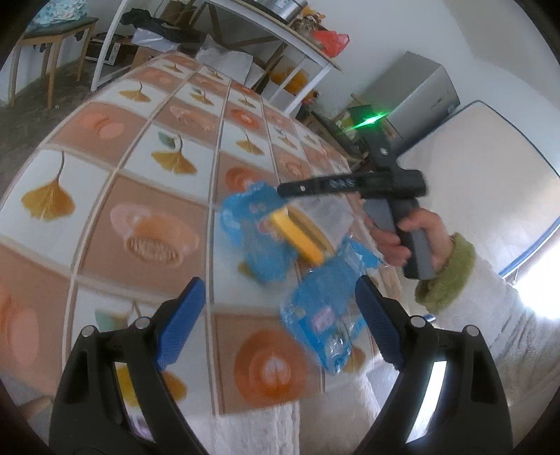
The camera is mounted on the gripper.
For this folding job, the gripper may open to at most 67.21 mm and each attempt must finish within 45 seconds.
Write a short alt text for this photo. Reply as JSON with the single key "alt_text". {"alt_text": "Wrist camera view of a patterned tile surface with crumpled cloths, and a hand holding a black device with a green light"}
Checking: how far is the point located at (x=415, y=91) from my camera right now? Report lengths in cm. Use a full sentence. The point located at (x=415, y=91) is at a depth of 142.7 cm.
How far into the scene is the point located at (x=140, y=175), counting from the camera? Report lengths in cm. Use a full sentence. The z-distance from the camera to the point located at (x=140, y=175) is 16.0 cm.
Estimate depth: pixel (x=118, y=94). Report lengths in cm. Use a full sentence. In this image, the depth of pixel (x=118, y=94) is roughly 18.3 cm.
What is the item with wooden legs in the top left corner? A wooden stool or chair
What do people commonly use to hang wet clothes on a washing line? Clothes pegs
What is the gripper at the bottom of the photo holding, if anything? Nothing, it looks empty
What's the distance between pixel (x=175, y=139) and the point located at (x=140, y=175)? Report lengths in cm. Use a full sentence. Measured in 3D, the distance from pixel (x=175, y=139) to the point located at (x=140, y=175) is 7.8 cm.
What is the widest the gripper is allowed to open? The gripper may open to at most 67.21 mm.
